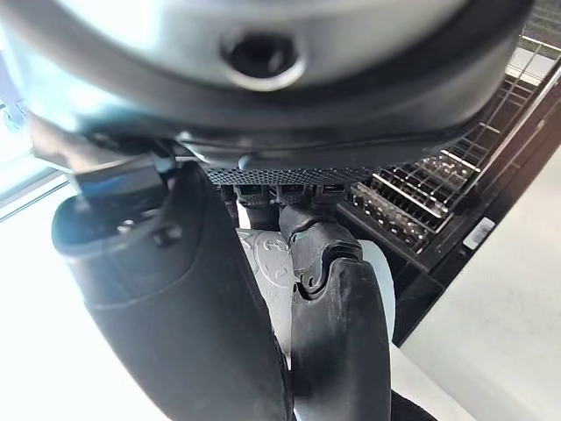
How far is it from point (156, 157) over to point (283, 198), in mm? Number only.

75

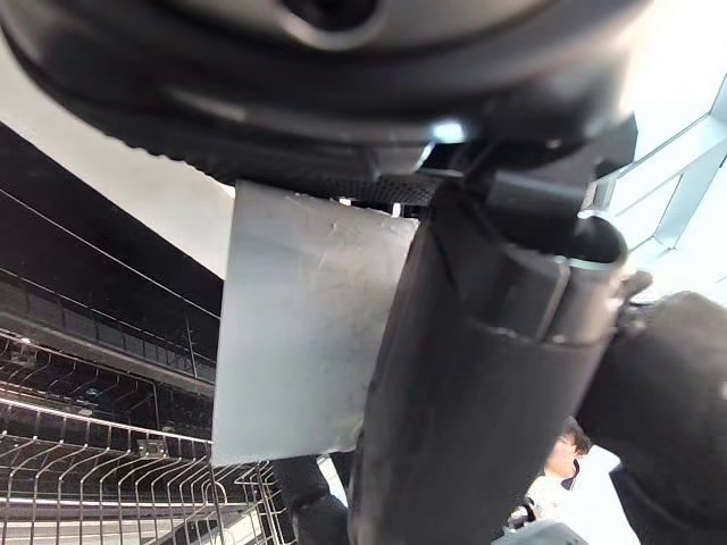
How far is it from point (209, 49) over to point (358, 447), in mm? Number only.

81

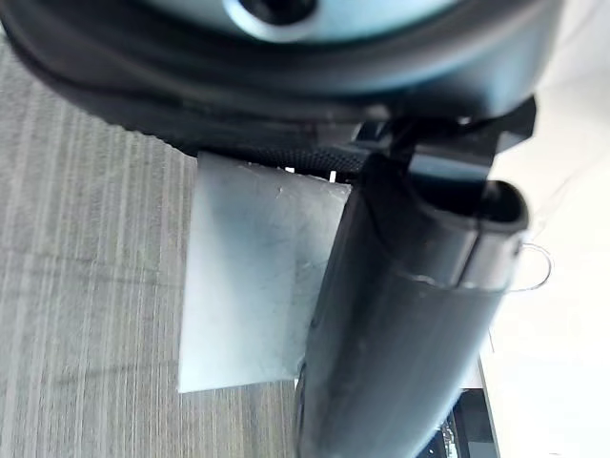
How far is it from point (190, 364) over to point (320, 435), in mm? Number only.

46

